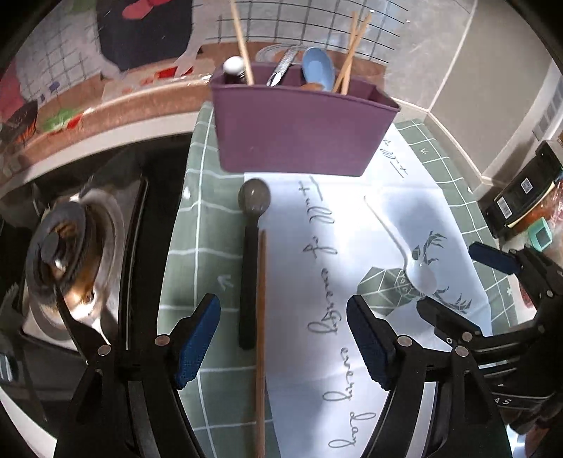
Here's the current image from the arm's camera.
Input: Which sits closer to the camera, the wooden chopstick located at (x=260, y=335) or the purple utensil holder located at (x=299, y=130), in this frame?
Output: wooden chopstick
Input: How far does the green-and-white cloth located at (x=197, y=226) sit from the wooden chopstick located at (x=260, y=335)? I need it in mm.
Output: 104
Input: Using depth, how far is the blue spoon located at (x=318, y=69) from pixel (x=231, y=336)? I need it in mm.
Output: 273
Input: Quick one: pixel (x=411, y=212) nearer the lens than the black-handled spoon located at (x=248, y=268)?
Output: no
